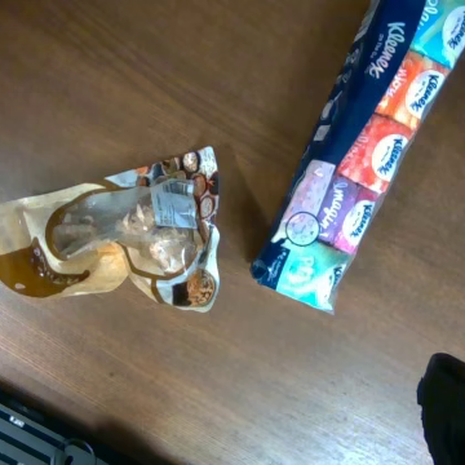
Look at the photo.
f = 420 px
**How far from the tips of my gripper is the brown snack pouch (centimeters)? Return JSON.**
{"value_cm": 27}

